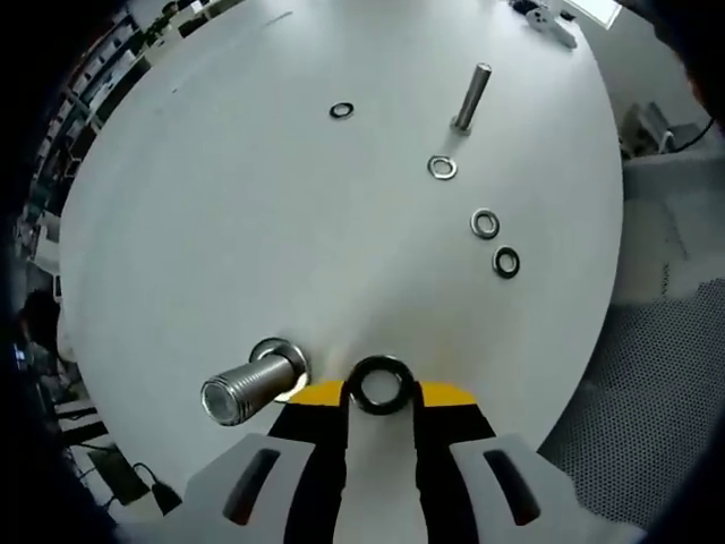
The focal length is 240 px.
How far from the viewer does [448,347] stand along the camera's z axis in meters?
0.13

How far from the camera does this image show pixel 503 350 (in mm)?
126

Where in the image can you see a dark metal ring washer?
[380,384]

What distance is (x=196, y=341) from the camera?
0.13 meters

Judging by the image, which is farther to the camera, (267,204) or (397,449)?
(267,204)

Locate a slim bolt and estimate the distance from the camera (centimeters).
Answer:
(470, 98), 11.3 centimeters

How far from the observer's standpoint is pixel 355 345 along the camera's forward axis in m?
0.13

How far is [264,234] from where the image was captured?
13.9 cm

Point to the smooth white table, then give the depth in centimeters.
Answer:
(227, 215), 14.1 centimeters

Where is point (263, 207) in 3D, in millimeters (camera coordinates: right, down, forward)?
(-75, -45, 141)

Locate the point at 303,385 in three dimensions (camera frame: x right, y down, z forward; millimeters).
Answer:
(-41, 60, 118)

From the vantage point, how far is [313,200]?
14.1cm

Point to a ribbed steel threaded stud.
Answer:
(252, 382)

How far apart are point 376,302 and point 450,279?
1.72 inches

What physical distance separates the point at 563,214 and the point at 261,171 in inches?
8.89

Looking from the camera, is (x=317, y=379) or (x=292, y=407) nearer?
(x=292, y=407)

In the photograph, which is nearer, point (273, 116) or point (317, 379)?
point (317, 379)

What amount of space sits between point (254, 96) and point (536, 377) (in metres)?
0.33

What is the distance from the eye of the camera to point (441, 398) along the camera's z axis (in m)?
0.09

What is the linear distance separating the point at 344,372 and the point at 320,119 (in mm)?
177

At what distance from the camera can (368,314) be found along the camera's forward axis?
0.13 m
